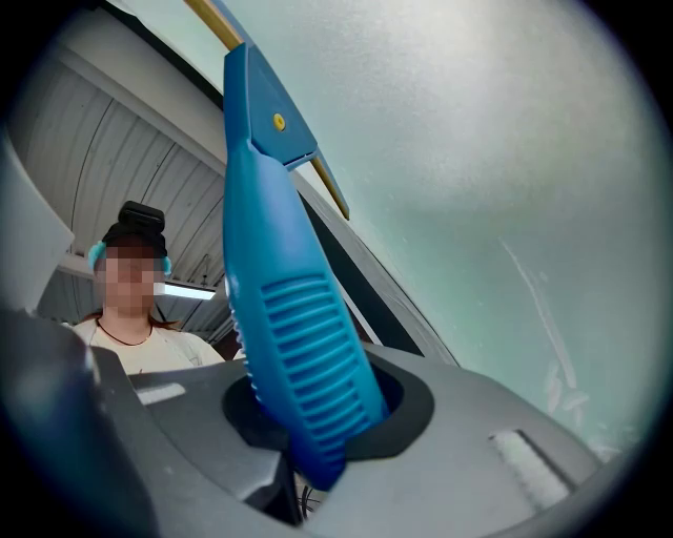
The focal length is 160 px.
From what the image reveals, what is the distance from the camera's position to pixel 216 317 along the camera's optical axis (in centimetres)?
304.1

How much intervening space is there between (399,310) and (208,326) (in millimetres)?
4413

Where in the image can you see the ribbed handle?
[290, 314]

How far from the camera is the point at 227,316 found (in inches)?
129.04

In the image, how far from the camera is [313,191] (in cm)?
52.7

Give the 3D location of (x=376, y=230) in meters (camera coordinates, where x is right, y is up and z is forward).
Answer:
(0.111, 0.080, 0.395)

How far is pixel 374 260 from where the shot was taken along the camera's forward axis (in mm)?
396

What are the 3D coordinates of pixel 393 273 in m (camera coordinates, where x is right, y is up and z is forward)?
(0.146, -0.029, 0.371)

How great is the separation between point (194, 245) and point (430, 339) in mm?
2399

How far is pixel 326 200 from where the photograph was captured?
494 millimetres

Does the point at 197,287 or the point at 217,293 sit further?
the point at 217,293

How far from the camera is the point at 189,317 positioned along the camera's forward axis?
2.486 meters

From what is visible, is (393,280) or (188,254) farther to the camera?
(188,254)

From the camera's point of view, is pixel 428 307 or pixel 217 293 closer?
pixel 428 307

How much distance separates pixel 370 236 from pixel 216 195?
179.6 centimetres

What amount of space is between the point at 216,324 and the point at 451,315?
177.01 inches

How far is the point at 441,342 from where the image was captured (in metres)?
0.294

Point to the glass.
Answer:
(506,126)

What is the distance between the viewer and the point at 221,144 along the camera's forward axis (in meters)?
0.906
